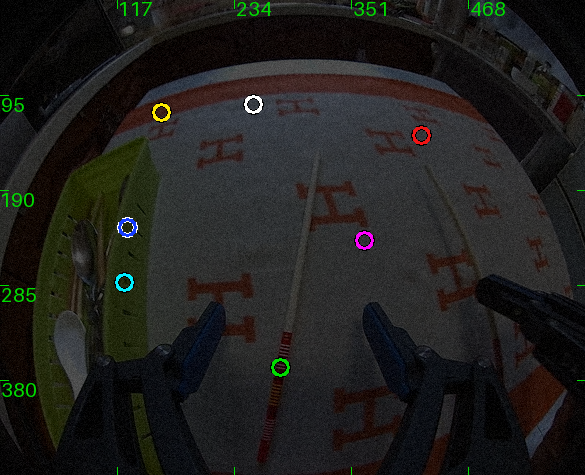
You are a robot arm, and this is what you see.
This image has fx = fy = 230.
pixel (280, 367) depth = 0.12 m
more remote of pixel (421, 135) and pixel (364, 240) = Pixel (421, 135)
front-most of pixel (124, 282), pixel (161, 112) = Pixel (124, 282)
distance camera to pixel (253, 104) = 0.24 m
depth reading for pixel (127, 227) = 0.13 m
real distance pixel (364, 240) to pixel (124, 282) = 0.17 m
